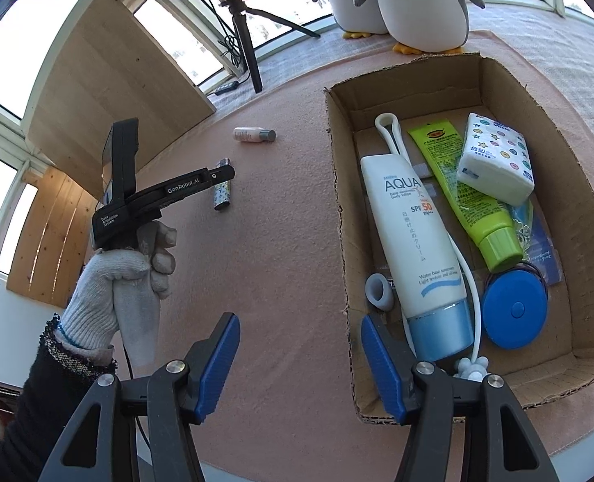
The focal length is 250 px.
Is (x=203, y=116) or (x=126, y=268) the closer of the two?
(x=126, y=268)

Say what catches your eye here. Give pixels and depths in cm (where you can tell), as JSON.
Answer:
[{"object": "green tube", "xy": [466, 197], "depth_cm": 15.1}, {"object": "blue round case", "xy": [515, 310]}, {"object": "sunscreen tube", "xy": [413, 246], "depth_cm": 13.8}, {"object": "cardboard box", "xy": [337, 164], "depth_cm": 16.8}, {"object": "lighter", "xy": [222, 189]}, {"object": "tissue pack", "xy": [497, 160], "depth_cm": 11.6}]

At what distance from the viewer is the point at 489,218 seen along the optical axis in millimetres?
128

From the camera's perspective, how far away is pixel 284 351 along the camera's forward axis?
0.664 ft

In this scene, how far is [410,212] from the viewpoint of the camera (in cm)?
14.6

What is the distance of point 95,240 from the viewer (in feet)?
0.530

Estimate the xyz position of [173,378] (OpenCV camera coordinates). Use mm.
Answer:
(-39, 43, 64)

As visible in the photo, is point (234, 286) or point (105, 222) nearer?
point (105, 222)

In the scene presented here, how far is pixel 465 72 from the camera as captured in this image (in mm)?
159

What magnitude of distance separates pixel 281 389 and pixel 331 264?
0.117 m

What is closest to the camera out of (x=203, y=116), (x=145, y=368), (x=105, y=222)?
(x=105, y=222)

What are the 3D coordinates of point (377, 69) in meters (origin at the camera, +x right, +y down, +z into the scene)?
(0.110, -0.240, 0.278)

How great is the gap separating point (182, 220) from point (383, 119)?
0.304 m

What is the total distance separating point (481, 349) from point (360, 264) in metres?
0.106

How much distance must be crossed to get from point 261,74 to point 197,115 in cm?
15.6

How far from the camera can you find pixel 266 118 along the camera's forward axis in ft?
1.133

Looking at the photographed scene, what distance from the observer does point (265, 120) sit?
0.344 meters

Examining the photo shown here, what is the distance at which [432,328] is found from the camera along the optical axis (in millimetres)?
122
